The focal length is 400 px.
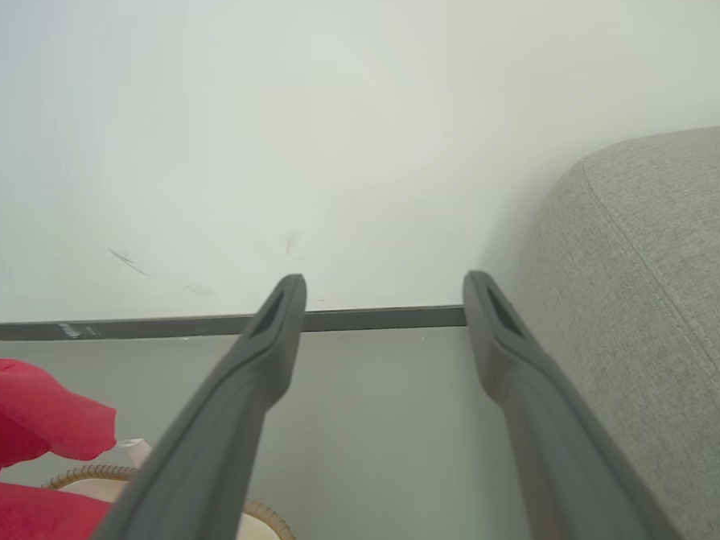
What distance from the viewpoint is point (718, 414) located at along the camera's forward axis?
0.569ft

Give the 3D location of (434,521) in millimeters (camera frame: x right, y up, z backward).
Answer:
(81, -276, -432)

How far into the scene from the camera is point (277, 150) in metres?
0.441

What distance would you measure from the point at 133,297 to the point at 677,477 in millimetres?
692

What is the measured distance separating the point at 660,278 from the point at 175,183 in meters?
0.483

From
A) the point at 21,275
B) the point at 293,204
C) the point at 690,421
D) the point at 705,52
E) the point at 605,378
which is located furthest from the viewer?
the point at 21,275

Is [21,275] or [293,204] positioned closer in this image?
[293,204]

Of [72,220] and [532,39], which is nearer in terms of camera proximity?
[532,39]

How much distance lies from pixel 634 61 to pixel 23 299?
0.911m

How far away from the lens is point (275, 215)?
50.4 cm

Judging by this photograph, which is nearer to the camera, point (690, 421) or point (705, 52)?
point (690, 421)

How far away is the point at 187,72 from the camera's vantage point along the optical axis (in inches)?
15.29

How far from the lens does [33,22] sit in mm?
363

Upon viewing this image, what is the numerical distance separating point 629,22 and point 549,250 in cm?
20.4

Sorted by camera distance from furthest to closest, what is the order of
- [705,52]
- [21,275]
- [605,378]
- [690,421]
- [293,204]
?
[21,275] → [293,204] → [705,52] → [605,378] → [690,421]

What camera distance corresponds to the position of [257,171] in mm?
463

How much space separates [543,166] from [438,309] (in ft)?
0.847

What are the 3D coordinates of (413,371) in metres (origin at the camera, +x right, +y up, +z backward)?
(0.077, -0.147, -0.579)

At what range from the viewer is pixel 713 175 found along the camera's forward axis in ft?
0.831

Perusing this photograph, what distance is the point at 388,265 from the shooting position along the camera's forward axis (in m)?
0.551

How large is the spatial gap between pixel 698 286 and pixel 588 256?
8.3 centimetres

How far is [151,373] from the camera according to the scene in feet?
2.094

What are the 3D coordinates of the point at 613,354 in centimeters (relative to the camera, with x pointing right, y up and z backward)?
(15.6, -5.2, -24.3)
